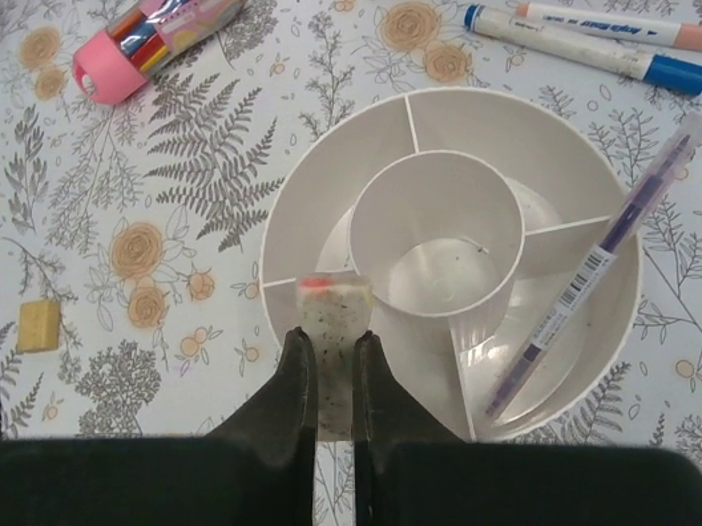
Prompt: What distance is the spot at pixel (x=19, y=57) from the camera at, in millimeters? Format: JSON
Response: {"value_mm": 428}

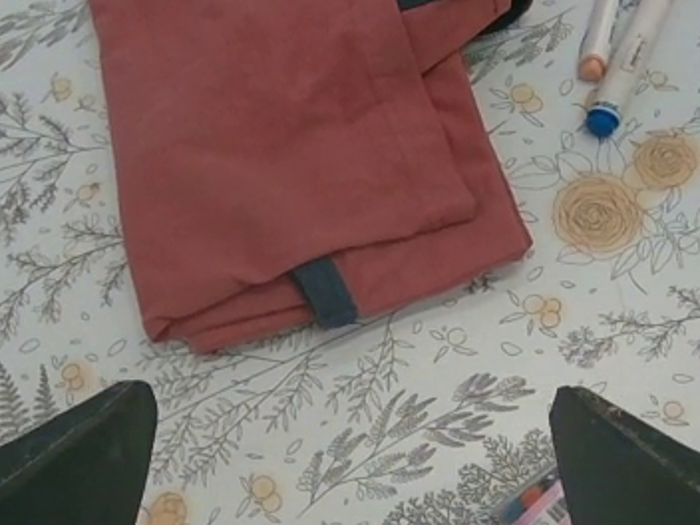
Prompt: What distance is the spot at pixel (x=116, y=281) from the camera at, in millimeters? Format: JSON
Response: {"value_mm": 379}

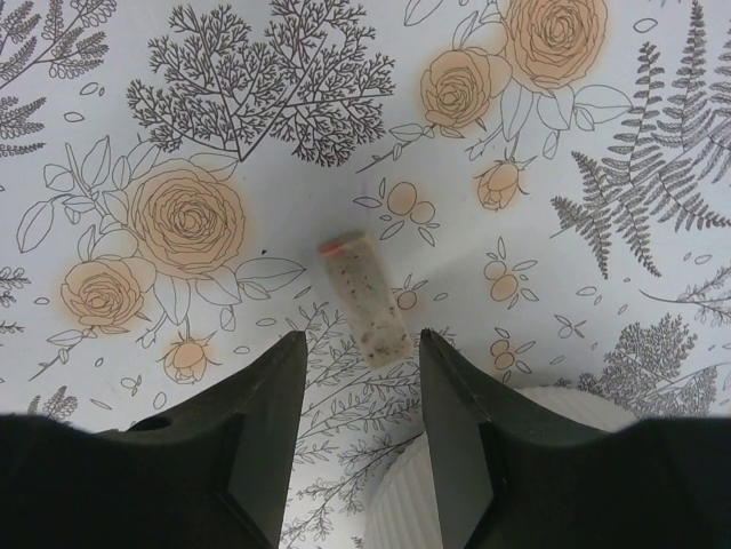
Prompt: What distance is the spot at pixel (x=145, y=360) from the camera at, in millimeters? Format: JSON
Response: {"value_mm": 172}

